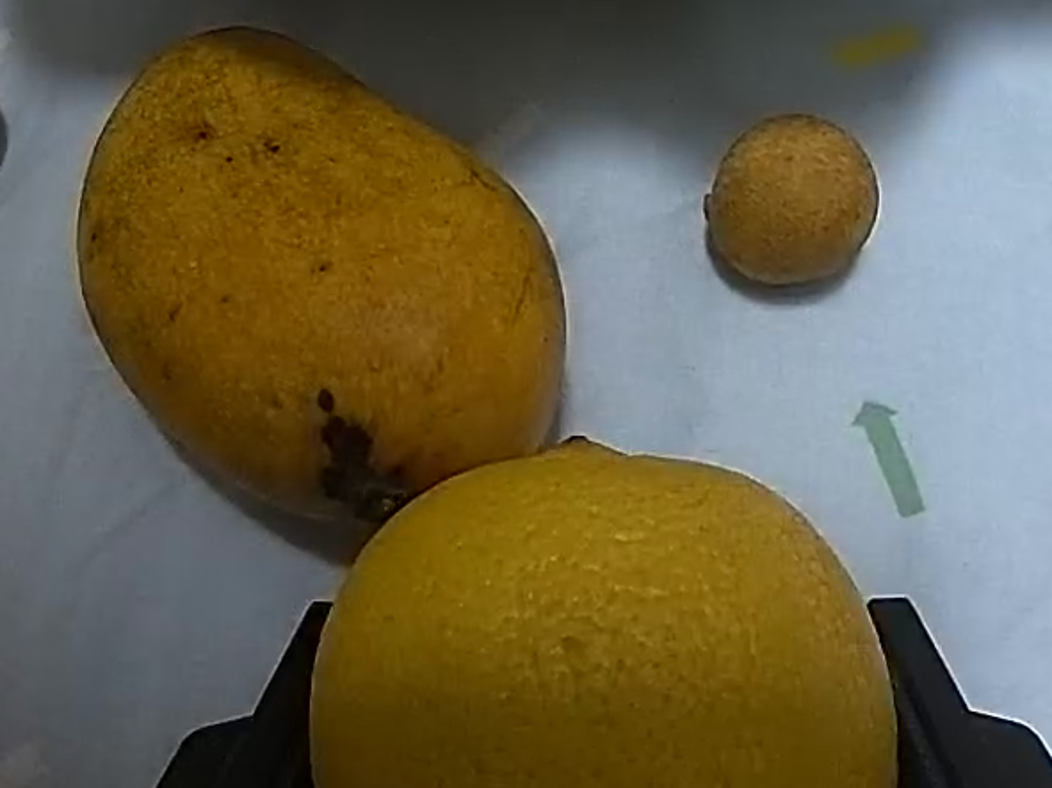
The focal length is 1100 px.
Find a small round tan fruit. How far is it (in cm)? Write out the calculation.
Location: (793, 192)
Edge pixels: (791, 114), (791, 285)
Apparent size = 285 − 114 = 171 px
True size ≈ 2.2 cm
Distance from the camera = focal length × true size ÷ apparent size = 1100 × 2.2 ÷ 171 = 14.2 cm
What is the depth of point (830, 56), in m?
0.164
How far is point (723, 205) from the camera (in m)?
0.141
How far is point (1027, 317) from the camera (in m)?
0.146
